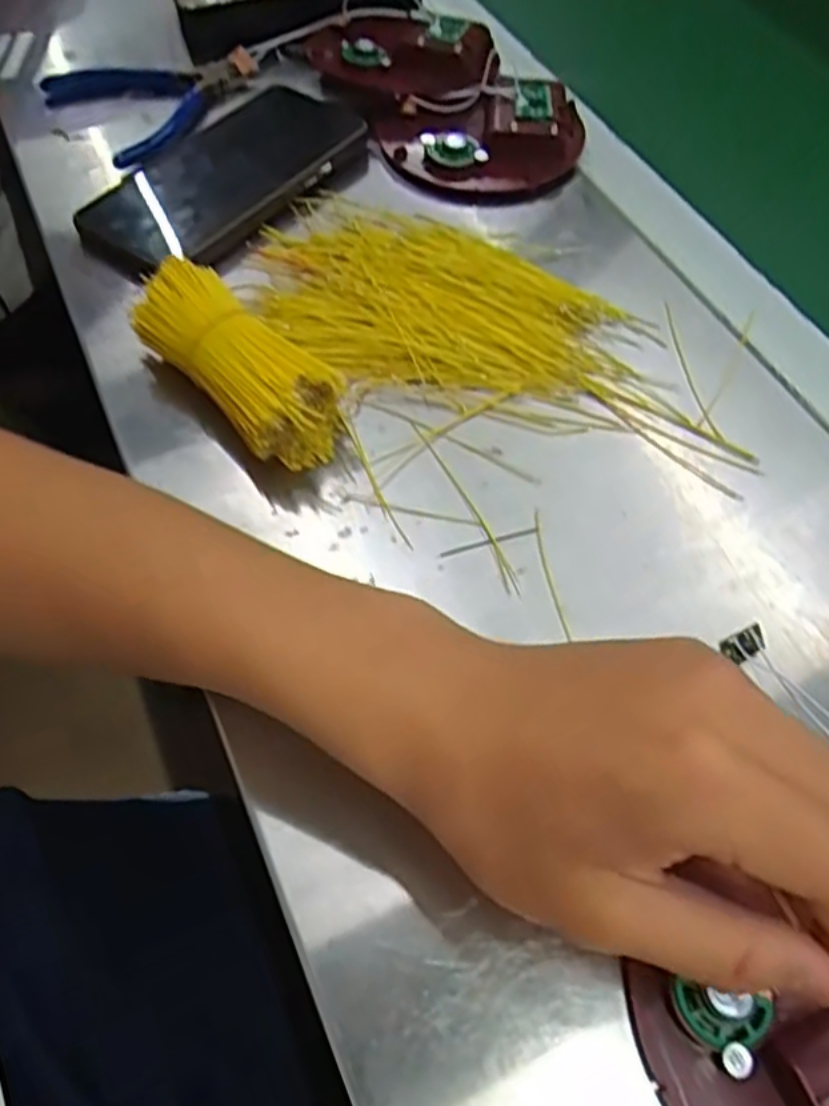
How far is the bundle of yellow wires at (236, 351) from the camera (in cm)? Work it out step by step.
Edge pixels: (143, 286), (336, 447)
True size ~ 10.9 cm
Apparent size = sqrt((336 - 143)**2 + (447 - 286)**2) = 251 px
Focal length ~ 800 px
Distance = focal length * true size / apparent size = 800 * 10.9 / 251 = 34.7 cm
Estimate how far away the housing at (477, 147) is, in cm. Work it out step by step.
Edge pixels: (391, 168), (582, 120)
True size ~ 11.1 cm
Apparent size = sqrt((582 - 391)**2 + (168 - 120)**2) = 197 px
Distance = focal length * true size / apparent size = 800 * 11.1 / 197 = 45.1 cm
